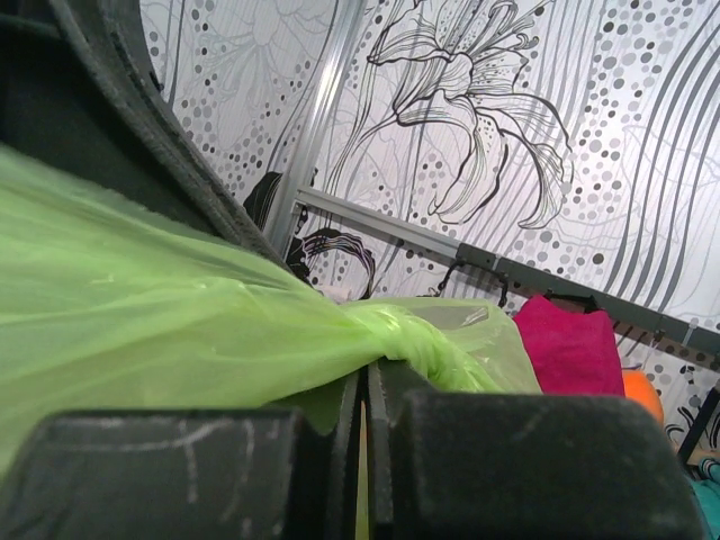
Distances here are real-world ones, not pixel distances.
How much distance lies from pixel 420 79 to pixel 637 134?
36.5cm

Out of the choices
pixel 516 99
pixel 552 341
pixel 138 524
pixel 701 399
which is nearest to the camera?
pixel 138 524

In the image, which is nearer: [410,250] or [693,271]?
[693,271]

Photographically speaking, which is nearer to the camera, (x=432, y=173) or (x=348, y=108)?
(x=432, y=173)

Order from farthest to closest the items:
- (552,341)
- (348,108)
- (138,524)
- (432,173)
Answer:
(348,108), (432,173), (552,341), (138,524)

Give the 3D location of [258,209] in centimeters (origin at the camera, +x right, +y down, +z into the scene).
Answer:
(-20.7, -13.2, 87.3)

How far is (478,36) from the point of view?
729mm

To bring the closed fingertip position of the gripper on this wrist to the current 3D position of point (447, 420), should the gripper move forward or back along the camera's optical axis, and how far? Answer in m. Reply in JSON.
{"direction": "back", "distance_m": 0.116}

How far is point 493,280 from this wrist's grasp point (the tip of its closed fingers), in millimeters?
598

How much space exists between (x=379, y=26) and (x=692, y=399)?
31.48 inches

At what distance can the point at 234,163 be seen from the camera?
30.55 inches

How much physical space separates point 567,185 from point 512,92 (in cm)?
17.7

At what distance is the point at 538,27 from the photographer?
2.240ft

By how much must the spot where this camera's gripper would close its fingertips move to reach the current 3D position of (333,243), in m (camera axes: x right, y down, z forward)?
(-0.056, -0.083, 0.722)

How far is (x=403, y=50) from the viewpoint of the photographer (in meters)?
0.80

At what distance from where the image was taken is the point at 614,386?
0.52 metres

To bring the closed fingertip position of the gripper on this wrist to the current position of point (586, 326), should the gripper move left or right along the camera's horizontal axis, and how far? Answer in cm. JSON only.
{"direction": "right", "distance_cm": 27.6}

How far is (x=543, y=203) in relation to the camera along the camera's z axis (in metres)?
0.68

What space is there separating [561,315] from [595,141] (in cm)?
28.0

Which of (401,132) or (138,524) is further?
(401,132)

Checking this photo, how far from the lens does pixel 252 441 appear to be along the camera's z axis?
0.105 ft

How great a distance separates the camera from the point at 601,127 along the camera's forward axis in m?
0.64

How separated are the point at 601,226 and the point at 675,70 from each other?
22.9cm

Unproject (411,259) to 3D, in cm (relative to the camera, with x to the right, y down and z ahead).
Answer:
(8.9, -3.0, 79.1)

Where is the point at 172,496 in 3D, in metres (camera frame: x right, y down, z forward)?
(-0.013, 0.015, 0.030)

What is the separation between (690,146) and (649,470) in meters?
0.72

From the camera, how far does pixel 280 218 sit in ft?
2.95
